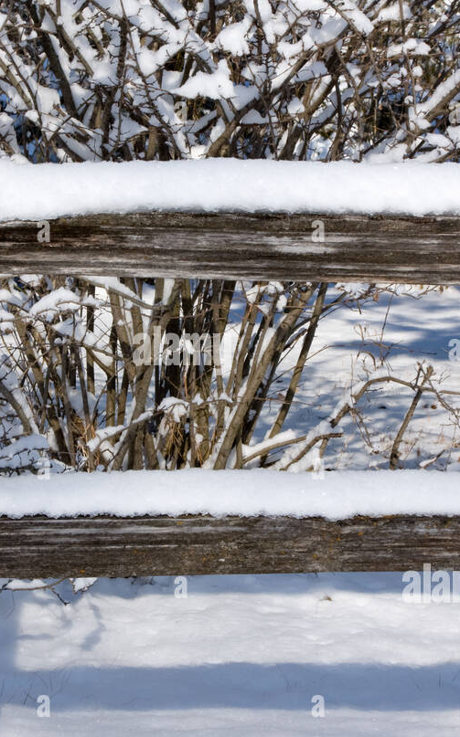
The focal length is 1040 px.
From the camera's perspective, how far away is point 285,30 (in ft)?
12.3

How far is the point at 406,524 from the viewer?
253 centimetres

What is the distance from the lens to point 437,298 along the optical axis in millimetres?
11165

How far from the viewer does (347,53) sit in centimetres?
396

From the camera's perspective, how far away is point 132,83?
380 cm

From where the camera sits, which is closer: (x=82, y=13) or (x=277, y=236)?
(x=277, y=236)

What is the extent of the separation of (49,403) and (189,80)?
63.8 inches

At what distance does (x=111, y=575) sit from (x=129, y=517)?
14 cm

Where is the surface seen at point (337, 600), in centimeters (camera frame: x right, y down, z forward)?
(47, 102, 456)

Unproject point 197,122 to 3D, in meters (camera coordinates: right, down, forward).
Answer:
(-0.13, -0.97, 4.14)

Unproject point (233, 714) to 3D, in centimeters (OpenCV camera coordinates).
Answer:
(1, 107, 319)

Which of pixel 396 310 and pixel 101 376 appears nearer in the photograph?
pixel 101 376

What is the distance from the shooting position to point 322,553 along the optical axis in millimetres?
2505

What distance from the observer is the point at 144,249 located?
7.49 feet

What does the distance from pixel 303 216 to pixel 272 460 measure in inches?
114

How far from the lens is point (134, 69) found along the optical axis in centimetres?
397

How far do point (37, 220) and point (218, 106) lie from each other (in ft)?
6.74

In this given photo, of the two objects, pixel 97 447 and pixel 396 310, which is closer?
pixel 97 447

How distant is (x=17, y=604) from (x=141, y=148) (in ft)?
6.53

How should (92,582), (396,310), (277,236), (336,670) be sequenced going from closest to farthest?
1. (277,236)
2. (336,670)
3. (92,582)
4. (396,310)

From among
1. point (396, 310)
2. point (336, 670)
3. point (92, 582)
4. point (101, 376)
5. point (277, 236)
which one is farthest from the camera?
point (396, 310)

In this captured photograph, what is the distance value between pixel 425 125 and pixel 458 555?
2025 millimetres

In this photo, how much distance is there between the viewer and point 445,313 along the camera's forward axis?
402 inches
